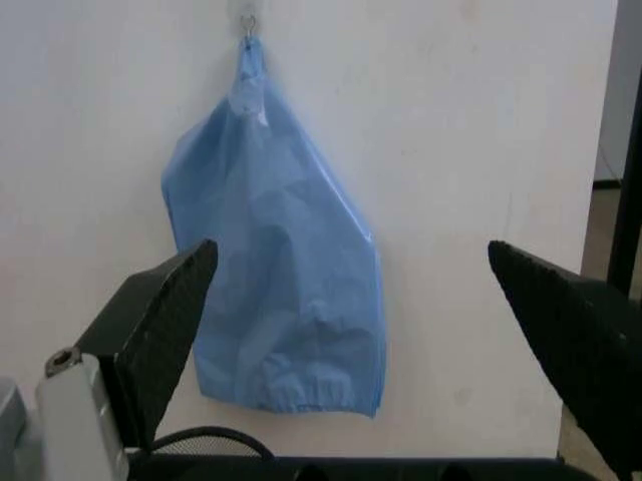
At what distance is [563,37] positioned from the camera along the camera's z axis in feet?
1.48

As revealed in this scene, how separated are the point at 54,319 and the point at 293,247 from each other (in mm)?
498

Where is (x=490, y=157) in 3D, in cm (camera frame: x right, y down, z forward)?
(25.9, -9.8, 49.1)

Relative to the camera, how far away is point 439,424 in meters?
0.60

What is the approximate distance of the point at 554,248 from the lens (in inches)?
20.17

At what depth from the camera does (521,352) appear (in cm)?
55.3

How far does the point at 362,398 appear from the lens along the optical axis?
0.52m

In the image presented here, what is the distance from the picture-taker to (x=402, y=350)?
56.8cm

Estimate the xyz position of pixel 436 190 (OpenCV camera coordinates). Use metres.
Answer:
(0.183, -0.062, 0.507)

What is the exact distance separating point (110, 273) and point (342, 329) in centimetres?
42.5

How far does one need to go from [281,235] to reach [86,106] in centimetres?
36.2

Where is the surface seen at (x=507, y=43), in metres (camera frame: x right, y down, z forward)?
(0.266, -0.213, 0.457)

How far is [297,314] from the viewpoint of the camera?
50.1cm

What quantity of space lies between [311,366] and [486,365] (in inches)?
12.03

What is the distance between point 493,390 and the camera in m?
0.57

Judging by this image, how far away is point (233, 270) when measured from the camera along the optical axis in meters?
0.53

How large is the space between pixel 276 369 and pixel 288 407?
0.179 feet

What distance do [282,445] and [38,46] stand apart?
0.66 meters
